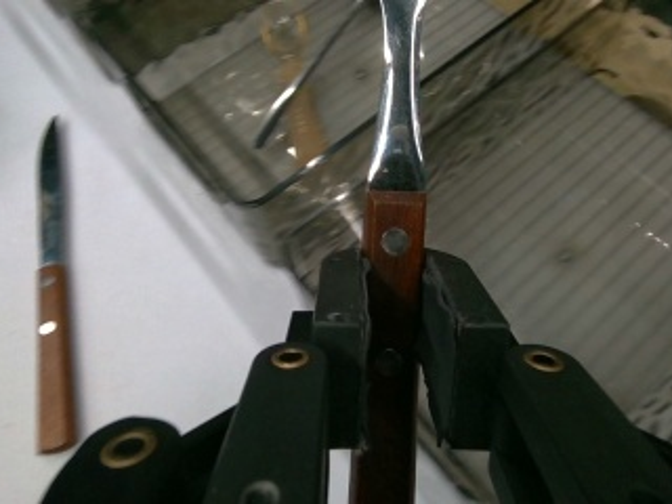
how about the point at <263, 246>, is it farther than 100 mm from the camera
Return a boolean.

True

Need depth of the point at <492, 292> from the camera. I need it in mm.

241 mm

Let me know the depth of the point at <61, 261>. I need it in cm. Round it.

26 cm

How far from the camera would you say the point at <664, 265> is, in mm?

242 mm

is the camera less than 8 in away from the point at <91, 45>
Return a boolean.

False

